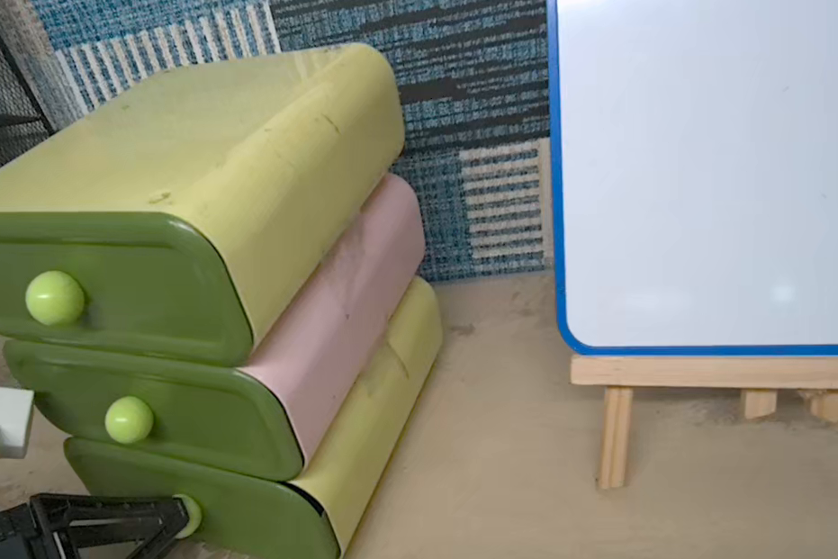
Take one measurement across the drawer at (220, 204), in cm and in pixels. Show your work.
Real span ≈ 25.5 cm
Endpoints: (7, 335), (397, 96)
Span in pixels = √((397 - 7)² + (335 - 96)²) = 457 px
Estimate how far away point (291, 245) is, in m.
0.286
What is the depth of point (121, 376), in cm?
33.0
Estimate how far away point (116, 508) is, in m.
0.332
